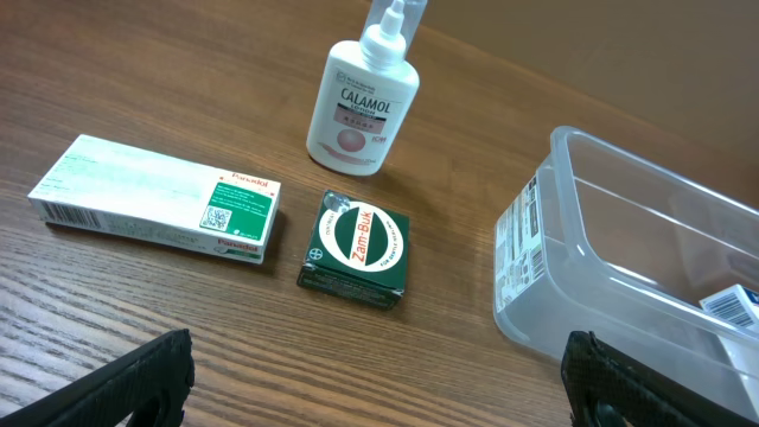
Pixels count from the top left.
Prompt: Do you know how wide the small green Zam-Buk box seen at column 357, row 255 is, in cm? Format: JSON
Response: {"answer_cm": 6.1}

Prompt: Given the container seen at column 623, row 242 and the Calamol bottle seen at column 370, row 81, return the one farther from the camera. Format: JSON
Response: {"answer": "container"}

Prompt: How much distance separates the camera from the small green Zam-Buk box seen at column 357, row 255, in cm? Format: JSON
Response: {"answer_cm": 23.2}

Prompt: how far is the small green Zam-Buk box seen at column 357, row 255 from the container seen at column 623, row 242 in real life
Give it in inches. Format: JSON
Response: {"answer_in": 9.4}

